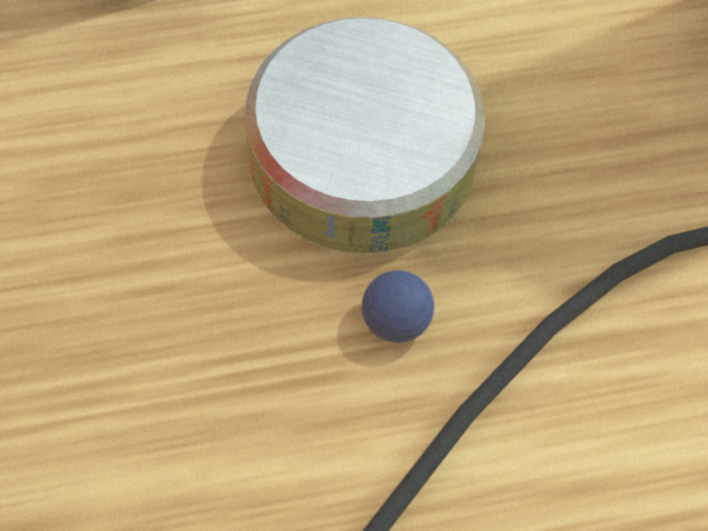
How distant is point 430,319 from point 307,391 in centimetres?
4.9

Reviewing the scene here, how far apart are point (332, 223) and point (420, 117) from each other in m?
0.05

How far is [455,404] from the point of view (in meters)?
0.41

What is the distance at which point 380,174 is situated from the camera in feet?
1.34

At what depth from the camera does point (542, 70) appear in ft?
1.55

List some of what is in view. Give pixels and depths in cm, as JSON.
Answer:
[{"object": "ball", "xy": [397, 306], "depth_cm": 39.8}]

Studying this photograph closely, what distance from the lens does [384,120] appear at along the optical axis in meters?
0.42

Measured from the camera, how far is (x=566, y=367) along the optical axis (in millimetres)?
416

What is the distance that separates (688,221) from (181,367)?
19.3 centimetres

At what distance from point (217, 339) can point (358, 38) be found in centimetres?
12.0

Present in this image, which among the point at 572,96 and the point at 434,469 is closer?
the point at 434,469

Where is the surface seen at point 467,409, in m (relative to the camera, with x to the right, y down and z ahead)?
(0.038, 0.048, 0.400)

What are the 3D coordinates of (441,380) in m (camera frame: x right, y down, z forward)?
(0.030, 0.039, 0.412)

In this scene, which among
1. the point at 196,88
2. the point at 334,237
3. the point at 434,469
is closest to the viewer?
the point at 434,469

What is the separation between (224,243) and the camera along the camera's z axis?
434mm

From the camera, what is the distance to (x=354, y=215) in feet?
1.33

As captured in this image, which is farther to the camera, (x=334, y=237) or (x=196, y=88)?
(x=196, y=88)

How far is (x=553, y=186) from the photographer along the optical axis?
0.45 m
